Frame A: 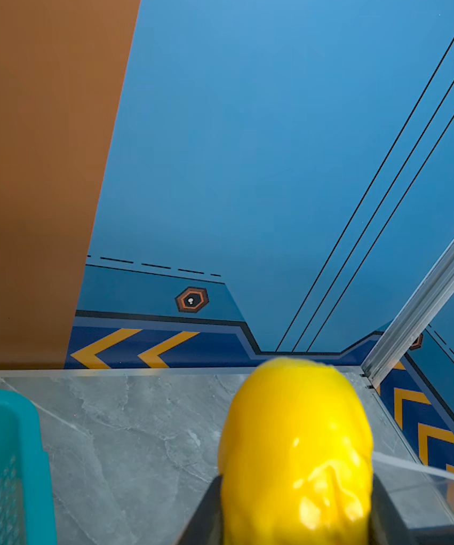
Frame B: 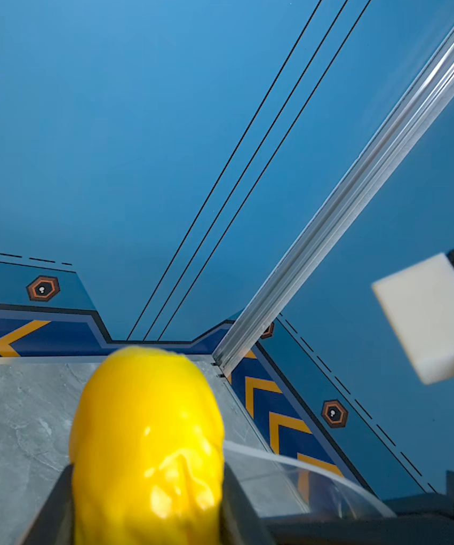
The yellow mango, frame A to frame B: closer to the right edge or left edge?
left edge
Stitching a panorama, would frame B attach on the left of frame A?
no
